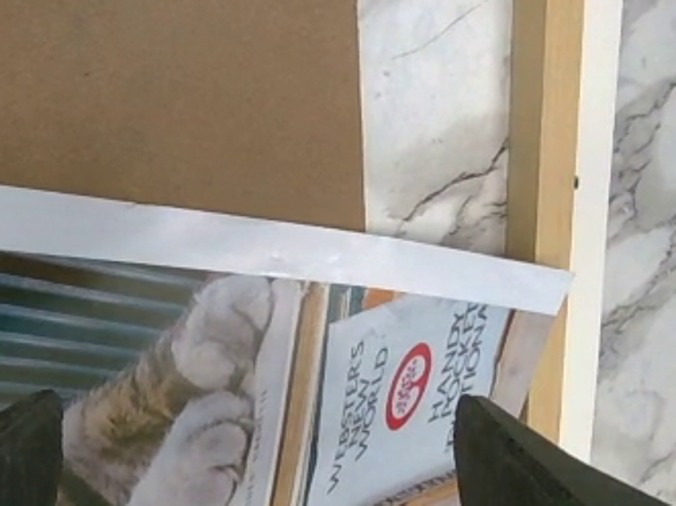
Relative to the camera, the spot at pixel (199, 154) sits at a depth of 0.216 metres.
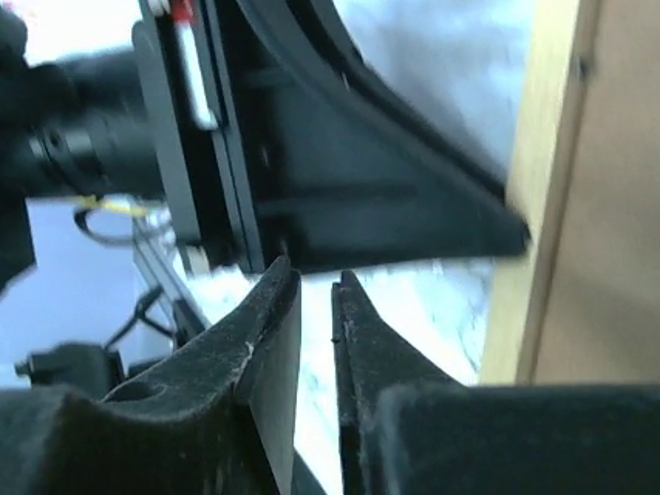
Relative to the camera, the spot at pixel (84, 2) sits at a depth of 0.428 metres.
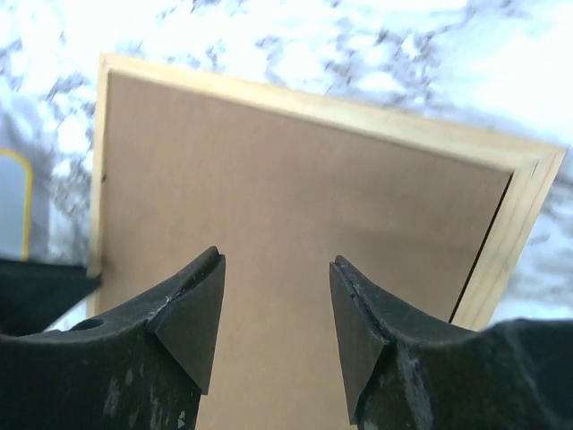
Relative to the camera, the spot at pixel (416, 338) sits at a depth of 0.064 metres.
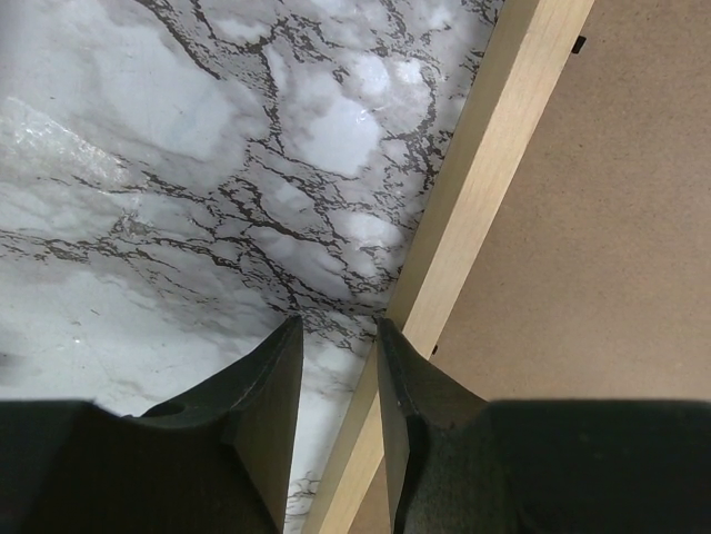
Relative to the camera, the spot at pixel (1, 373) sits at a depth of 0.131 metres.
